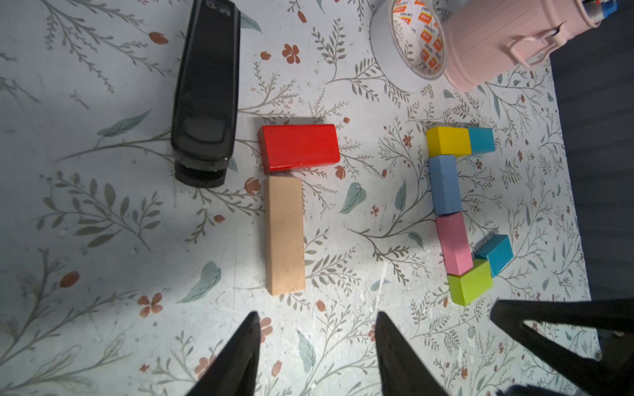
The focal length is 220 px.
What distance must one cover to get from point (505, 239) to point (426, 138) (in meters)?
0.17

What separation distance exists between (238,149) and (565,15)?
301 mm

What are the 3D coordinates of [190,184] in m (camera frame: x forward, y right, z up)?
(0.139, -0.078, 0.008)

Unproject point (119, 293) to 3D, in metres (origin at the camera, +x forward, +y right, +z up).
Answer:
(0.120, -0.107, -0.049)

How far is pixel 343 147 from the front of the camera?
199 millimetres

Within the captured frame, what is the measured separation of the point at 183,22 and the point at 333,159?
13.3cm

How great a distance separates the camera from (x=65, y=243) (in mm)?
113

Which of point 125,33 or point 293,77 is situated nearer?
point 125,33

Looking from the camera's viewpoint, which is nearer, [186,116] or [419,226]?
[186,116]

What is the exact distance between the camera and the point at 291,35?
0.18 m

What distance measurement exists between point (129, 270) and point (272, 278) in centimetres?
7.9

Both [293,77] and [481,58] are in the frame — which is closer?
[293,77]

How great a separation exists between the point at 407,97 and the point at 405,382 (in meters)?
0.25

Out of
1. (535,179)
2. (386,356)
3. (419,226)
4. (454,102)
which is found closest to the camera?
(386,356)

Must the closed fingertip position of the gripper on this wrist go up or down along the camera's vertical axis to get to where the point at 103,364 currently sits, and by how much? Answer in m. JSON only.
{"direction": "down", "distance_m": 0.031}

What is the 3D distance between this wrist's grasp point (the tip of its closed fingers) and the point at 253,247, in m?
0.08

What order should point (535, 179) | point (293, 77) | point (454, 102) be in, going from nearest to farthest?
point (293, 77) → point (454, 102) → point (535, 179)

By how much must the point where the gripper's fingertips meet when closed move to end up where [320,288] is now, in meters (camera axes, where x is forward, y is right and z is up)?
(0.080, 0.003, -0.017)

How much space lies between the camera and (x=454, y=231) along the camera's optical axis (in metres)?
0.24

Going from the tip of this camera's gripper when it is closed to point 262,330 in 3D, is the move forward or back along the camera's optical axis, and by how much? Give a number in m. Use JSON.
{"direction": "forward", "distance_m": 0.057}

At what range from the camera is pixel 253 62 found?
0.17m

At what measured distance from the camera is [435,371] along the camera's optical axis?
0.23 m

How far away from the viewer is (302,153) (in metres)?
0.16

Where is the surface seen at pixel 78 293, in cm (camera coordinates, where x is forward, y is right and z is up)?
(11.3, -12.2, -4.6)

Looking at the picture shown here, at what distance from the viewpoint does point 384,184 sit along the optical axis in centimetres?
21.7

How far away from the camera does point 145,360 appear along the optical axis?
0.12 m

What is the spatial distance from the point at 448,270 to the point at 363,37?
0.25 m
